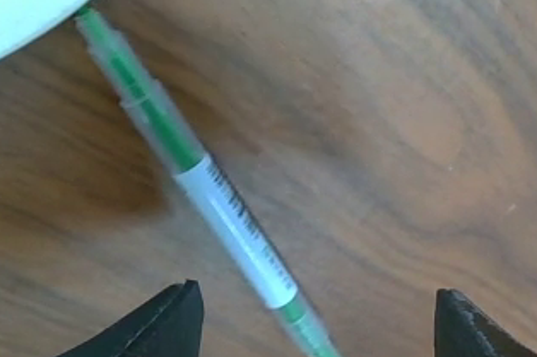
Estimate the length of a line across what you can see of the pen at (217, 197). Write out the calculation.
Physical size: about 1.0 cm
Edge pixels: (198, 212), (233, 187)
Size in pixels = sqrt((233 - 198)^2 + (212 - 187)^2) = 43 px
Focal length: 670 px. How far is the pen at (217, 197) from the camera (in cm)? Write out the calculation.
Distance = focal length * physical size / size in pixels = 670 * 1.0 / 43 = 15.6 cm
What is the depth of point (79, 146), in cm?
15.3
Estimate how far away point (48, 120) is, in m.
0.148
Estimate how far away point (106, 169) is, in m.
0.157
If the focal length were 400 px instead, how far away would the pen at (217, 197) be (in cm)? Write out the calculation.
Distance = focal length * physical size / size in pixels = 400 * 1.0 / 43 = 9.3 cm
